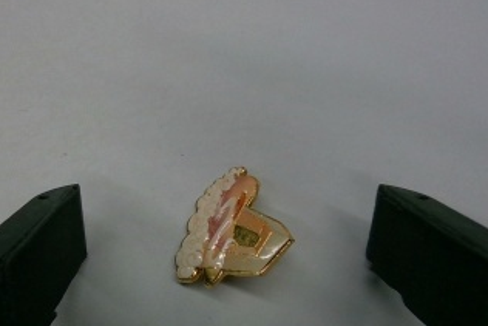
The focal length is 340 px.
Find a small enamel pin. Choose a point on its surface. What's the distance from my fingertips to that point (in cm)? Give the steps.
Where the fingertips would meet: at (223, 196), depth: about 11.2 cm
Small enamel pin: at (230, 227), depth: about 9.5 cm
Forward = object depth - fingertip depth = 9.5 - 11.2 = -1.7 cm
Right of the fingertips: about 0.1 cm
Down from the fingertips: about 0.8 cm
Total distance = sqrt(forward^2 + right^2 + down^2) = sqrt((-1.7)^2 + 0.1^2 + 0.8^2) = 1.9 cm
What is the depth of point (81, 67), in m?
0.13
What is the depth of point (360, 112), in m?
0.12
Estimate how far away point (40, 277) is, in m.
0.07
